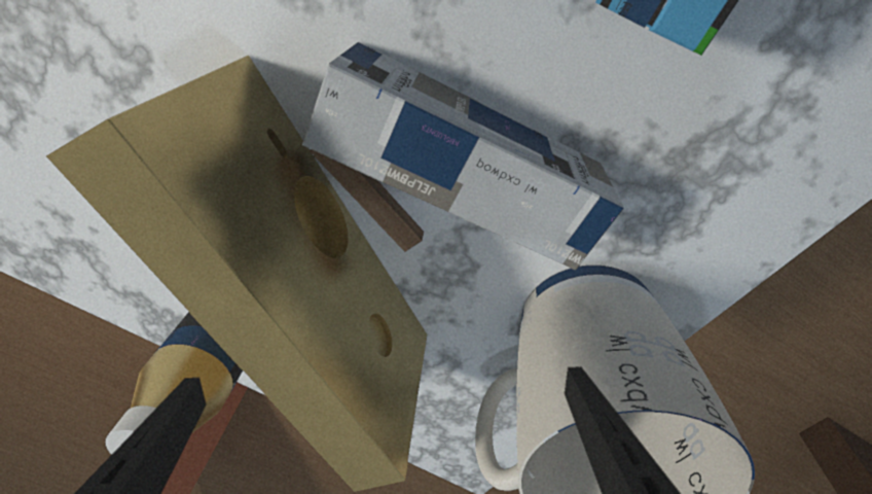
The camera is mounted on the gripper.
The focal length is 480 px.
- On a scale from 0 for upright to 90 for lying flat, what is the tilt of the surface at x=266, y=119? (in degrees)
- Approximately 0 deg
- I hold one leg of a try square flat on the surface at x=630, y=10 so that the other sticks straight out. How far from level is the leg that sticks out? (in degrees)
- Approximately 0 deg
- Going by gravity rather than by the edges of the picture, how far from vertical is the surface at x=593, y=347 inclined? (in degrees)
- Approximately 3 deg
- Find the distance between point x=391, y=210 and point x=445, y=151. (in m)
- Approximately 0.071 meters
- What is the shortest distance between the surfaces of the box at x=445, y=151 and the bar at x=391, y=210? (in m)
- Approximately 0.010 meters
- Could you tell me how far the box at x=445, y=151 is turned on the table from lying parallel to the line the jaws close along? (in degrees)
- Approximately 25 deg
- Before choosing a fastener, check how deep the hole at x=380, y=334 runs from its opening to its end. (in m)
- Approximately 0.003 meters
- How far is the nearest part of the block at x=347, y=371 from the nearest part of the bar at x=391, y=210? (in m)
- Approximately 0.005 meters
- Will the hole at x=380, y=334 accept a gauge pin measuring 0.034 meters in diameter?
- No
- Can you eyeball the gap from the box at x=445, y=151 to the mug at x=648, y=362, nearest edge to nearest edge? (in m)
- Approximately 0.028 meters
